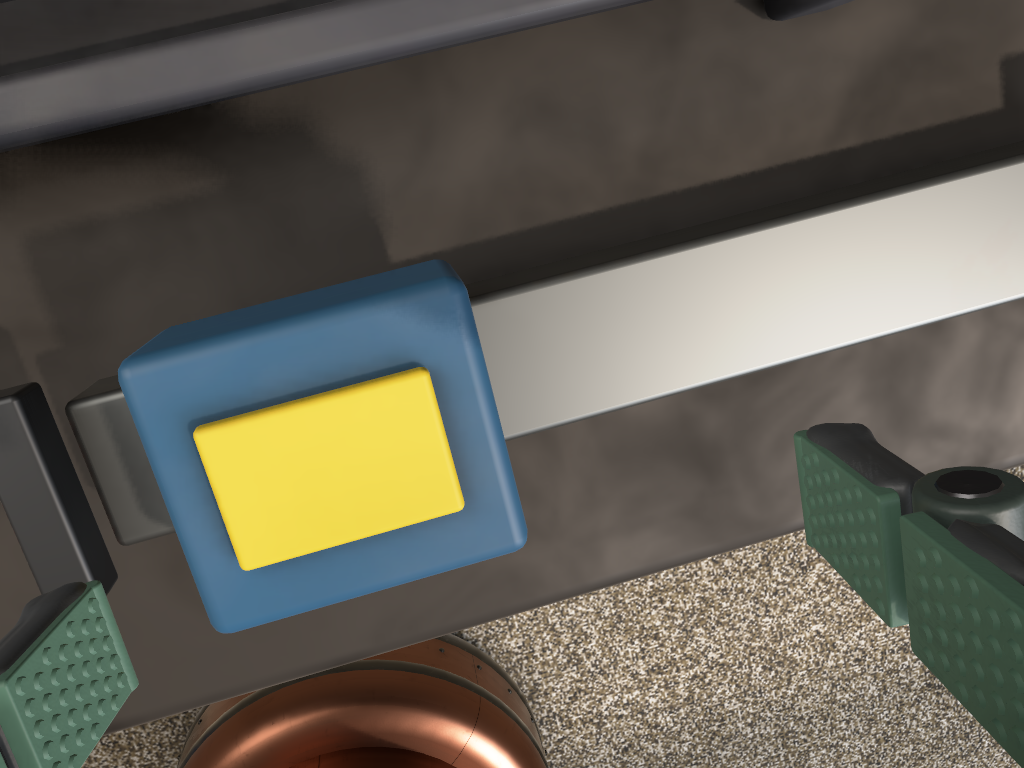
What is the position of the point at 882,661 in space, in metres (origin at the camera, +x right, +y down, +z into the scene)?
(0.593, 0.444, 1.348)

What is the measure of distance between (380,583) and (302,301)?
0.080 metres

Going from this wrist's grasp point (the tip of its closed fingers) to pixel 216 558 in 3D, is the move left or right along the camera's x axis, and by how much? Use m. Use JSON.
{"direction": "left", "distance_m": 0.067}

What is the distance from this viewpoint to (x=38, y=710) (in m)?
0.139

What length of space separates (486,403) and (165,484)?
84 mm

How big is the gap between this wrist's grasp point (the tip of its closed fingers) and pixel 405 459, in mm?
52

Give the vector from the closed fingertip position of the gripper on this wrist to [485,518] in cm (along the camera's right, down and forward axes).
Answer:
(0.3, 0.2, 6.1)

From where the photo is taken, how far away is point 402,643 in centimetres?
32.7

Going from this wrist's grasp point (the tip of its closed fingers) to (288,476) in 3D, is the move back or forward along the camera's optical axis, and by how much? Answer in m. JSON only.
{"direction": "forward", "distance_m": 0.043}

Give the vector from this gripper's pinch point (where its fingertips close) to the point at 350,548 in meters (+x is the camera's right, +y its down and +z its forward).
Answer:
(-0.033, 0.009, 0.057)

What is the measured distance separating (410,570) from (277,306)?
0.268 feet

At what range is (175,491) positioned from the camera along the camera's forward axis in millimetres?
215

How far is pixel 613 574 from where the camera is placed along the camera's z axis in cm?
33.2

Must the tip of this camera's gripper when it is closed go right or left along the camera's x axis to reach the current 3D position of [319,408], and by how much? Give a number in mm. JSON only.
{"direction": "left", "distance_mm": 37}

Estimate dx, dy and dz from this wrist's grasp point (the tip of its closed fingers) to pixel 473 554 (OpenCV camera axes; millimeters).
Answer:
(0, 12, 63)

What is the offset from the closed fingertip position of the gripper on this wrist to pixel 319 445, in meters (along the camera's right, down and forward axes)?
(-0.038, -0.020, 0.043)

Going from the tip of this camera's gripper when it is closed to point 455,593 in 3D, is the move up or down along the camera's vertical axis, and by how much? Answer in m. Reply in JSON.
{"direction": "down", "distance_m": 0.045}

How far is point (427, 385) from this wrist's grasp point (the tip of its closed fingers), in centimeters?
5.7

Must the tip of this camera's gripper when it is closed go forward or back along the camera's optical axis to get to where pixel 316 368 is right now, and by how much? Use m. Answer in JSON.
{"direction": "forward", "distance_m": 0.044}

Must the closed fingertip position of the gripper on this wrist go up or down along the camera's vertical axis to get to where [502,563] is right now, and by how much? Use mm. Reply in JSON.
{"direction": "down", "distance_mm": 34}
